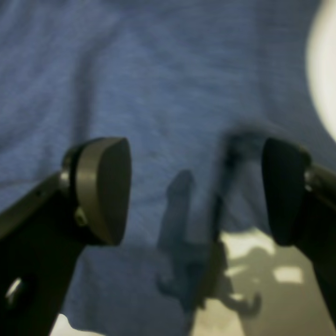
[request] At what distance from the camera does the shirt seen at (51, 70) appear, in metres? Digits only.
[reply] 0.23
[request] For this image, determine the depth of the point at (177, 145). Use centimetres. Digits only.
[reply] 20
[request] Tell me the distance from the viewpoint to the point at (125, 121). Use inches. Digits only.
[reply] 9
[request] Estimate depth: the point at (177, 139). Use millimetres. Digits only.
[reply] 203
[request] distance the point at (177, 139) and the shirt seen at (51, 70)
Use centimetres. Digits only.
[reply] 12
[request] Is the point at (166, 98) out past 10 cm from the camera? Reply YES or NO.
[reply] YES
